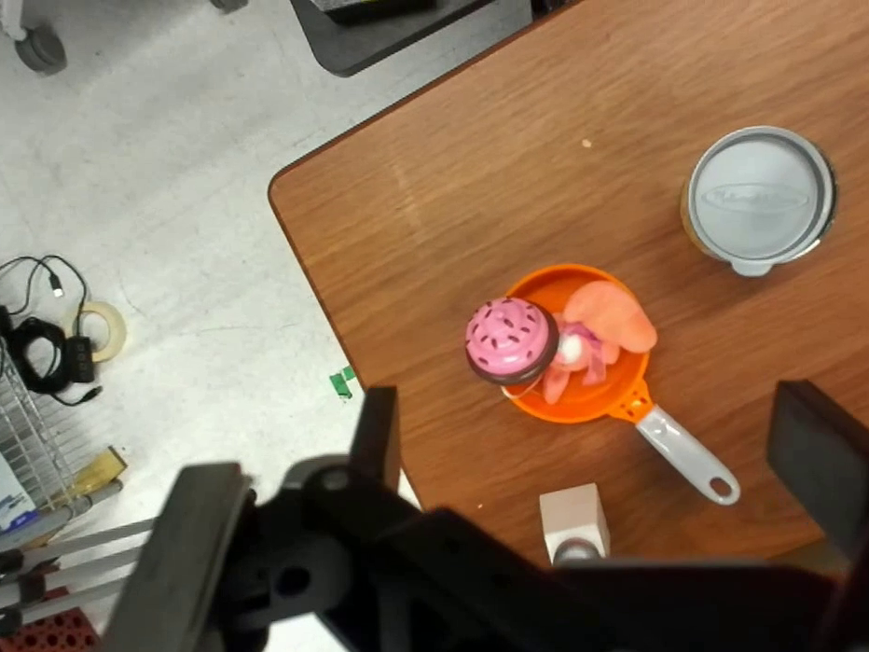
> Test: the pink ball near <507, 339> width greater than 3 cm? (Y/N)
Y
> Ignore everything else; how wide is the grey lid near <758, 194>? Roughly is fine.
About 7 cm
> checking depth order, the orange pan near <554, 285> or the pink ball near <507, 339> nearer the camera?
The pink ball
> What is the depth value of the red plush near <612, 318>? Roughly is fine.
About 36 cm
